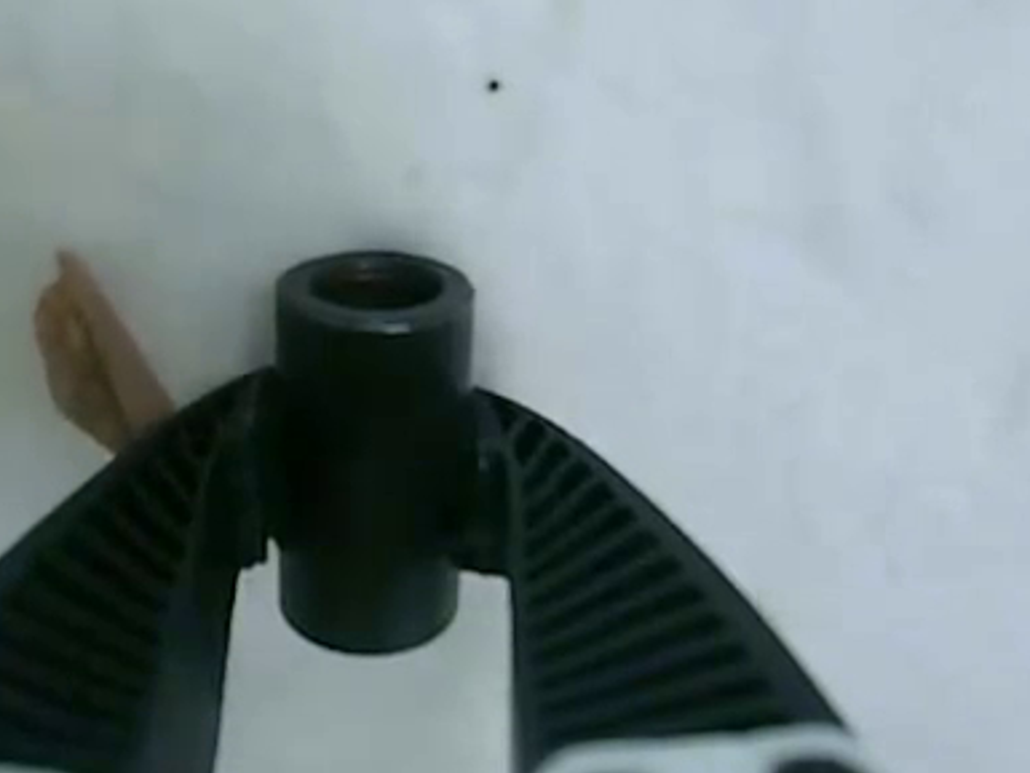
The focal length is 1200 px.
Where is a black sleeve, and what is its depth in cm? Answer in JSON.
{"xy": [373, 405], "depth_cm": 10.5}
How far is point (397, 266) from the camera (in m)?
0.110
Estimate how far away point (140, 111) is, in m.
0.108
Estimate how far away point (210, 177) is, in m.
0.110
